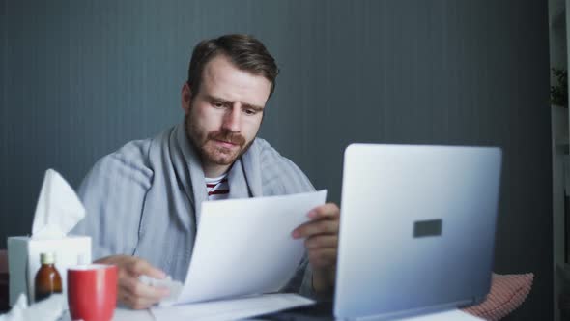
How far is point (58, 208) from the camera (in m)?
1.02
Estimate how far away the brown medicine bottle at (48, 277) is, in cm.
93.1
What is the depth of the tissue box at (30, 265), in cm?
98.8
